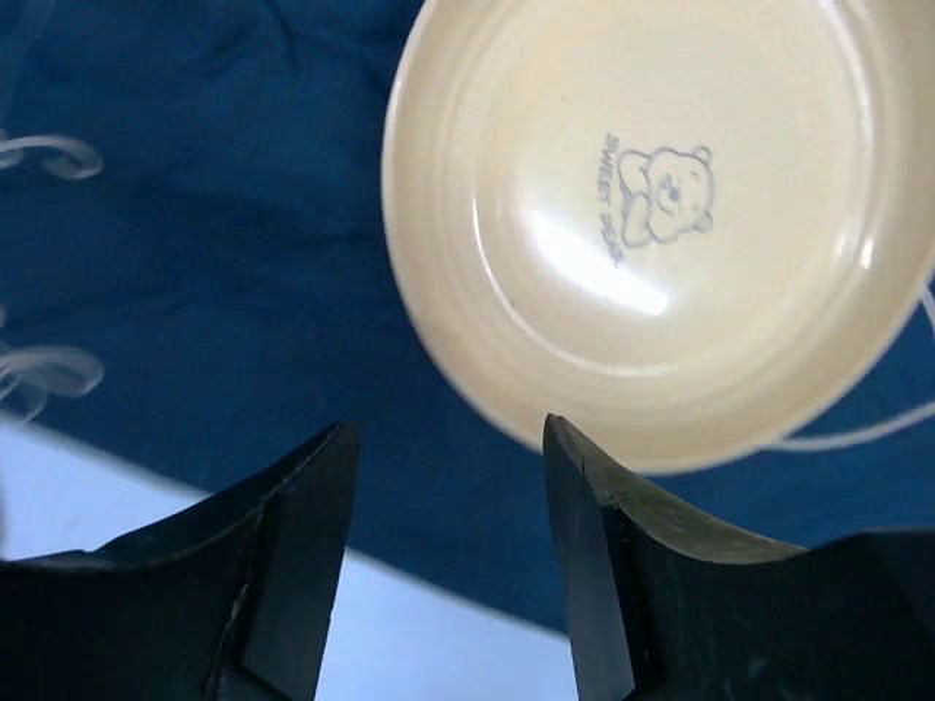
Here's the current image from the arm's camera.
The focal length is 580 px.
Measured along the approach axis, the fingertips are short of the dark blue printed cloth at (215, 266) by 6.3 centimetres.
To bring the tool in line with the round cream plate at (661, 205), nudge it right.
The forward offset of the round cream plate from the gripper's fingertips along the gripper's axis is 9.3 centimetres.
